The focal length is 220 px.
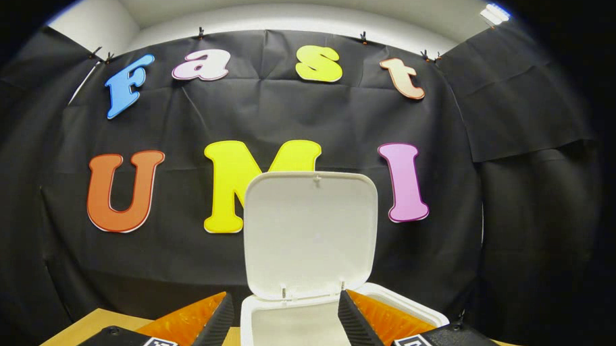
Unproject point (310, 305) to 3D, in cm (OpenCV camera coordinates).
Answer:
(0.7, 19.2, 23.0)

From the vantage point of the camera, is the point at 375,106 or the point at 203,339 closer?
the point at 203,339

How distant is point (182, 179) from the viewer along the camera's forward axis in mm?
511

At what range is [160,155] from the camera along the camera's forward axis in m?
0.51

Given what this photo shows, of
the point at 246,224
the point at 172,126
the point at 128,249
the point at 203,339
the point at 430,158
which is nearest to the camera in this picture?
the point at 203,339

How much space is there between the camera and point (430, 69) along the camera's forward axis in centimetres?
76.6

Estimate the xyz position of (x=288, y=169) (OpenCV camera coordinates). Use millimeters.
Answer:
(-54, -11, 590)

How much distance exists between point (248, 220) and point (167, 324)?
178mm

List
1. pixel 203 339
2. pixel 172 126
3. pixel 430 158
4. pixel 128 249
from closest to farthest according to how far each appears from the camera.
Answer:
pixel 203 339 → pixel 128 249 → pixel 172 126 → pixel 430 158

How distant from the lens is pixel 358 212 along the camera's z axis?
271mm

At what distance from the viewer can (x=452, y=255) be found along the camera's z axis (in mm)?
588

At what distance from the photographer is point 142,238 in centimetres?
42.3

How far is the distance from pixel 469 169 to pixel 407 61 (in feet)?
1.99

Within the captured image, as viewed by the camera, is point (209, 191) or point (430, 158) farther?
point (430, 158)

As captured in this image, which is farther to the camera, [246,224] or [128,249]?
[128,249]

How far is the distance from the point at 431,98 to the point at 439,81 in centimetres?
13.7

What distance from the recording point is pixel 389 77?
794mm

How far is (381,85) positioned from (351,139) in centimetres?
34.8

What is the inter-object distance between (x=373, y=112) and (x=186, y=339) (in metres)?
0.80

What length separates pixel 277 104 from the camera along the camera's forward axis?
661 mm

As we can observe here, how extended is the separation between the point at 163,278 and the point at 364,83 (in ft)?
3.28

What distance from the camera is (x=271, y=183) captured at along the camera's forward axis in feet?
0.82

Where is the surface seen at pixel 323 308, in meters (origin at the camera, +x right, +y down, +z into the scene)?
(0.025, 0.204, 0.236)
